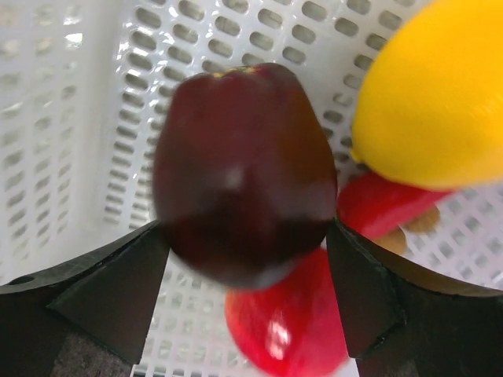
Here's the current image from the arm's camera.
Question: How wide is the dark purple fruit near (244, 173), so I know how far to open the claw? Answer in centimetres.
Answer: roughly 7.5 cm

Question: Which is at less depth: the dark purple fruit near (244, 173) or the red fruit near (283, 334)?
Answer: That's the dark purple fruit.

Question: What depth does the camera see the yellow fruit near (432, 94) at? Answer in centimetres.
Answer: Somewhere near 9.8 cm.

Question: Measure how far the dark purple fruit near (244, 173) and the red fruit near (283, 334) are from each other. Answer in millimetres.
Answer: I get 86 mm.

